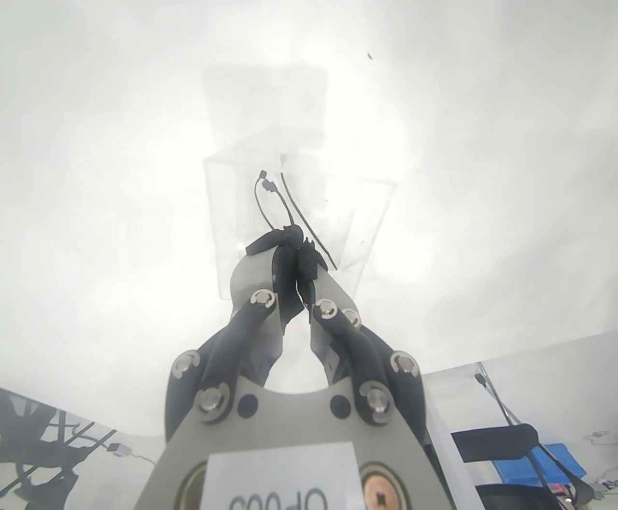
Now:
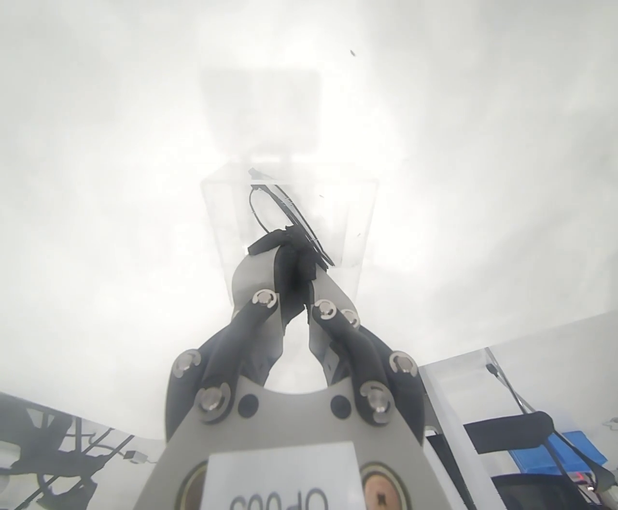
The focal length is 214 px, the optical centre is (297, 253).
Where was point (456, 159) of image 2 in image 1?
[465, 171]
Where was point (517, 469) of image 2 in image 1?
[499, 479]
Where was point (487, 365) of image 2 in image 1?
[476, 375]
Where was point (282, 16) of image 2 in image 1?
[298, 12]
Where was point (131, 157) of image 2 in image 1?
[132, 148]
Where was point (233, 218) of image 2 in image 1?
[234, 217]
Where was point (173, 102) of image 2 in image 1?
[178, 94]
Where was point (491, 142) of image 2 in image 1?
[502, 156]
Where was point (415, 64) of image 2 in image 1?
[432, 71]
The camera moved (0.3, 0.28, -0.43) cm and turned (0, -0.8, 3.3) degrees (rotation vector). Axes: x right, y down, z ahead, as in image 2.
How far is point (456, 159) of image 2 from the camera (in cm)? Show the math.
Same point in image 1: (465, 171)
Lens distortion: small
Without the rotation = (465, 171) rotated by (0, 0.8, -3.3) degrees = (465, 160)
Parallax in x = 465 - 456 = 9 px, too small to triangulate
Depth ~ 14.6 cm
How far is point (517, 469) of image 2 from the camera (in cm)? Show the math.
Same point in image 1: (499, 479)
Lens distortion: small
Without the rotation = (499, 479) rotated by (0, 0.8, -3.3) degrees = (518, 470)
Parallax in x = 518 - 517 = 1 px, too small to triangulate
Depth ~ 214.9 cm
